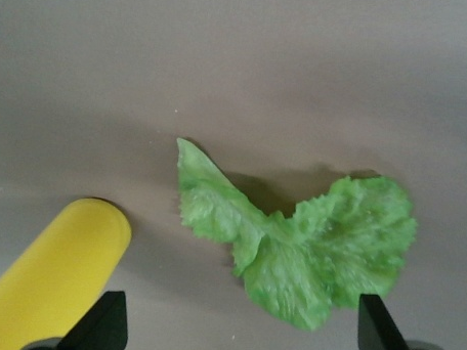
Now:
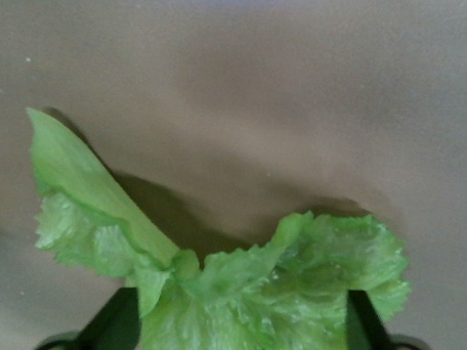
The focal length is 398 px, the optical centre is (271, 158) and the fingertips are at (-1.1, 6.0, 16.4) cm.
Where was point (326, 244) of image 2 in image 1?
[359, 198]
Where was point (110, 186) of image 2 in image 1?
[224, 180]
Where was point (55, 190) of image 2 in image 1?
[191, 187]
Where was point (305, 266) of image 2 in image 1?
[348, 215]
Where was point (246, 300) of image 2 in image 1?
[313, 246]
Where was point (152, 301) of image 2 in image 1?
[253, 253]
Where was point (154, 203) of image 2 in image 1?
[248, 188]
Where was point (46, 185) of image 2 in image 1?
[186, 184]
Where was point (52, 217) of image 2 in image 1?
[188, 205]
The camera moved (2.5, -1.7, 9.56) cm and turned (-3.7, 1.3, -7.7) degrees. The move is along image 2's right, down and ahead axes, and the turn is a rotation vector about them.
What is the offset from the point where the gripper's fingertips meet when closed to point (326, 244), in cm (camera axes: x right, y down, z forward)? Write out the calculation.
Match in image 1: (359, 198)
Lens distortion: small
Corrected for the turn = (359, 198) rotated by (3.7, -1.3, 7.7) degrees = (345, 183)
Shift in y = 183 - 244 = -61 px
Pixels from centre = 183 - 158 = 25 px
Depth = (focal length · move down - pixels from centre · move ahead) / shift = (398 · (-1.7) - 25 · 9.56) / (-61) = (-676.6 - 239) / (-61) = -915.6 / (-61) = 15.0 cm
Right of the camera = (x - centre x) · depth / focal length = (326 - 271) · 15.0 / 398 = 2.1 cm
Down from the camera = (y - centre y) · depth / focal length = (244 - 158) · 15.0 / 398 = 3.2 cm
Offset = (right, down, depth) - fingertips = (2.1, 3.2, 15.0) - (-1.1, 6.0, 16.4) = (3.2, -2.8, -1.4) cm
If I closed now, would that point be between the fingertips? no
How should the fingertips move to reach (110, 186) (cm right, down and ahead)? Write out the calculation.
Match in image 1: (224, 180)
Lens distortion: small
Corrected for the turn = (224, 180) rotated by (3.7, -1.3, 7.7) degrees = (214, 147)
Shift in x = 214 - 110 = 104 px
Pixels from centre = 214 - 271 = -57 px
Depth = (focal length · move right - pixels from centre · move ahead) / shift = (398 · 2.5 - (-57) · 9.56) / 104 = (995 - (-544.92)) / 104 = 1539.92 / 104 = 14.8 cm
Right of the camera = (x - centre x) · depth / focal length = (110 - 271) · 14.8 / 398 = -6.0 cm
Down from the camera = (y - centre y) · depth / focal length = (186 - 158) · 14.8 / 398 = 1.0 cm
Offset = (right, down, depth) - fingertips = (-6.0, 1.0, 14.8) - (-1.1, 6.0, 16.4) = (-4.9, -5.0, -1.6) cm
If I closed now, would that point be between the fingertips? no
